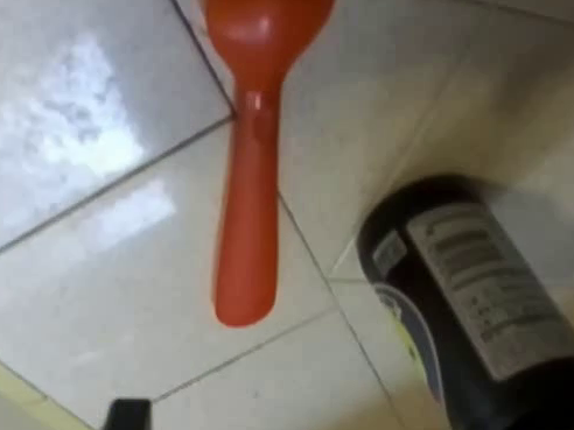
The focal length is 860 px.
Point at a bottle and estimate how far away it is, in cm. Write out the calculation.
Location: (517, 381)
Edges: (425, 374), (545, 291)
Size in the image = √((545 − 425)² + (374 − 291)²) = 146 px
True size ≈ 4.3 cm
Distance from the camera = focal length × true size / size in the image = 860 × 4.3 / 146 = 25.3 cm
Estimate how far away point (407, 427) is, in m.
0.424
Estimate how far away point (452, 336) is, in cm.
25.3
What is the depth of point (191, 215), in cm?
26.0
